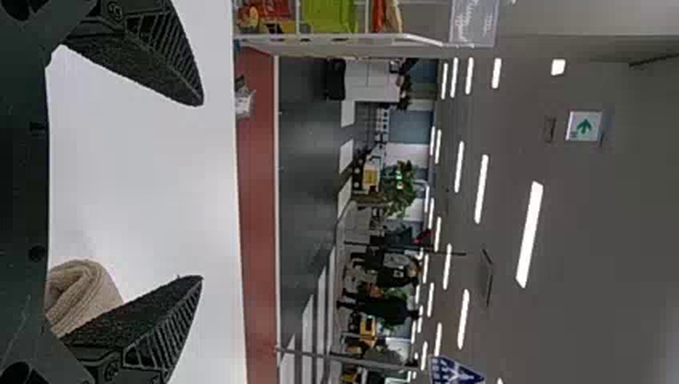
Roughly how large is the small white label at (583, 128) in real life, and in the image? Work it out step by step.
Real span ≈ 21.1 cm
Edges: (583, 139), (585, 112)
Span in pixels = √((585 − 583)² + (139 − 112)²) = 27 px
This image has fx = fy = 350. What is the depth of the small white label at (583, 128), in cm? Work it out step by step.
Distance from the camera = focal length × real span ÷ span in pixels = 350 × 21.1 ÷ 27 = 273.5 cm
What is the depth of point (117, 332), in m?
0.131
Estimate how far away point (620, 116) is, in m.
2.569
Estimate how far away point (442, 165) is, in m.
6.900
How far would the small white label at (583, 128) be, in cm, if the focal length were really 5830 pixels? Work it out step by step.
Distance from the camera = focal length × real span ÷ span in pixels = 5830 × 21.1 ÷ 27 = 4556.0 cm
